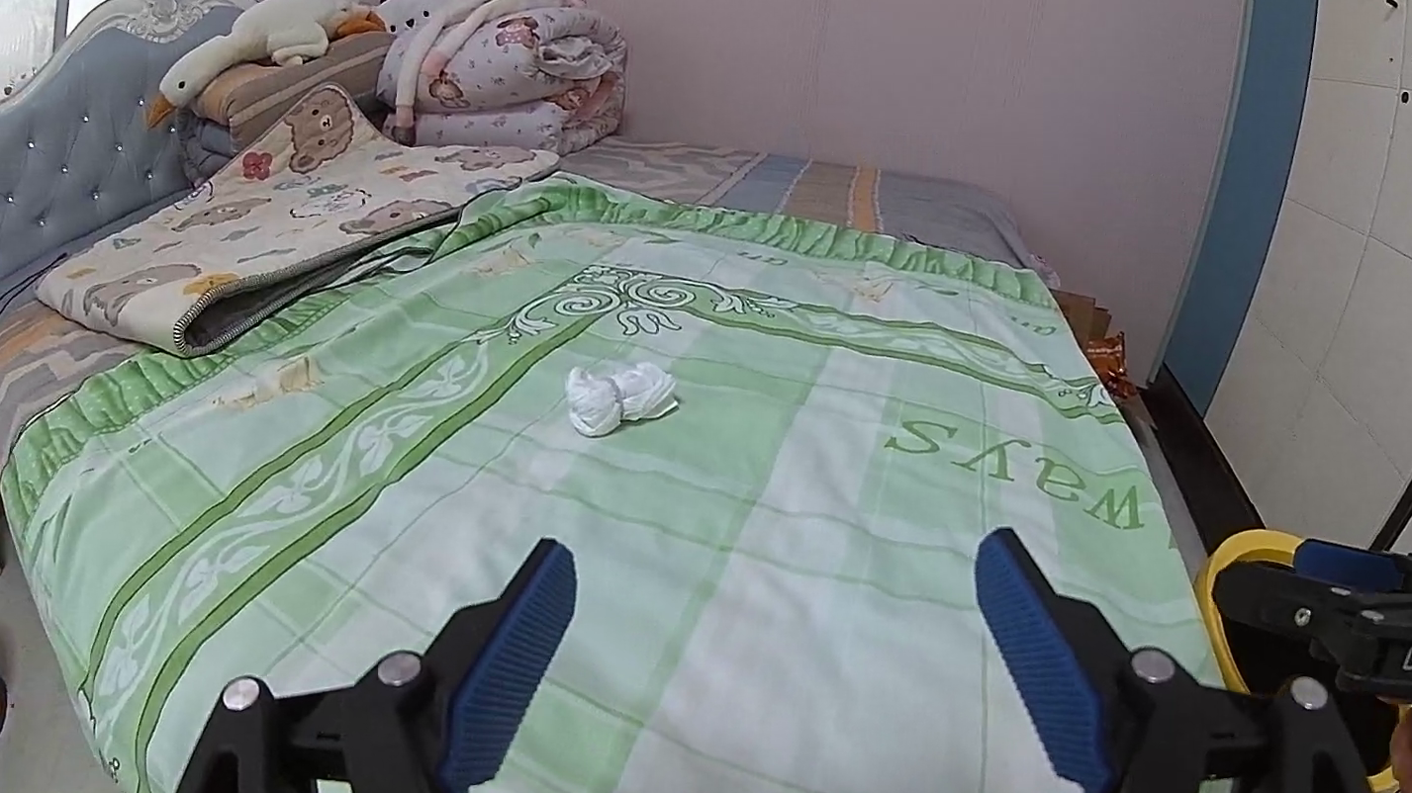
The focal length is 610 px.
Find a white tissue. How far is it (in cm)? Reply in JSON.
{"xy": [638, 392], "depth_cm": 43.6}
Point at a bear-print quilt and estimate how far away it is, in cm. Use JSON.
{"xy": [304, 209], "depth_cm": 78.9}
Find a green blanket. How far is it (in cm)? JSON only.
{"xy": [776, 771], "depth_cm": 21.5}
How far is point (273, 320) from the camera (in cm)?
50.6
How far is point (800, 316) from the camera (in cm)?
65.1
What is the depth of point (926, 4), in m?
1.410
